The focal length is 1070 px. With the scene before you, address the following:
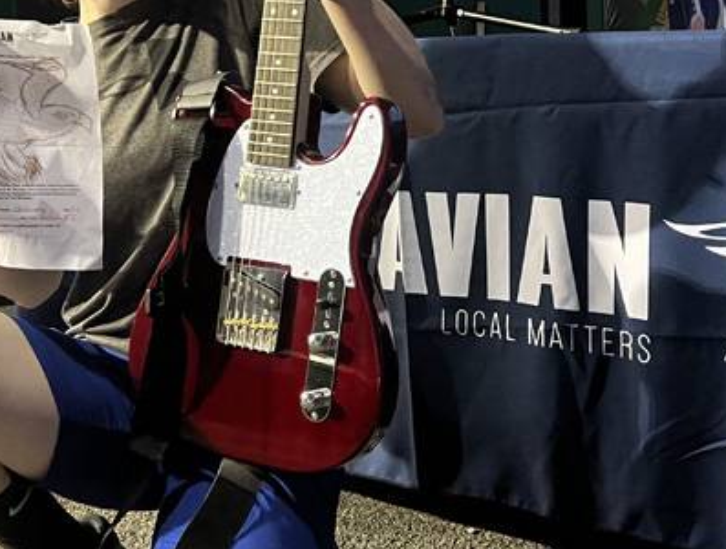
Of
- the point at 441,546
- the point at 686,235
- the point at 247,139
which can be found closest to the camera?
the point at 247,139

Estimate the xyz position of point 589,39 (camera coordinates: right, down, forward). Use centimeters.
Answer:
(40, -41, 183)

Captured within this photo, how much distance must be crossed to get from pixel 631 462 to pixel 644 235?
0.41m

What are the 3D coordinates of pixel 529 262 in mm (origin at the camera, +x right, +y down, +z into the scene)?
(310, -23, 1981)

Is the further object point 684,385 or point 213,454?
point 684,385

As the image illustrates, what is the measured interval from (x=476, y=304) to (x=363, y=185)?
790mm

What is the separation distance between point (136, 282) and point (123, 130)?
23 centimetres

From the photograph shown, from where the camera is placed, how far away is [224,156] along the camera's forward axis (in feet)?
4.79

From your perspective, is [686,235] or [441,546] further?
[441,546]

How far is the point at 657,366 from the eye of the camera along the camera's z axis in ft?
6.05

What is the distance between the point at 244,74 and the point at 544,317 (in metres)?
0.74

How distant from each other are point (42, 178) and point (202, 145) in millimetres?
248

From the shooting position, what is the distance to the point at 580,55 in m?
1.86

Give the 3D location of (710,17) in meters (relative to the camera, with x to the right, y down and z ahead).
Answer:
(4.10, -3.02, 12.19)

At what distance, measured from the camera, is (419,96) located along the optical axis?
1507 millimetres

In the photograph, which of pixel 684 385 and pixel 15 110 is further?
pixel 684 385

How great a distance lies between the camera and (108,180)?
161 cm

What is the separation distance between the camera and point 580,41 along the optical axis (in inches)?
72.7

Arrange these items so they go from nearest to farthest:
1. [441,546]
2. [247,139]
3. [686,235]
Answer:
1. [247,139]
2. [686,235]
3. [441,546]

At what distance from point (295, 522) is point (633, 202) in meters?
0.81

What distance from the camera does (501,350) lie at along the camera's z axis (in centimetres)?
205

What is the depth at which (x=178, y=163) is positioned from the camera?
1492mm

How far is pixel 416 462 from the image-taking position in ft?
7.39
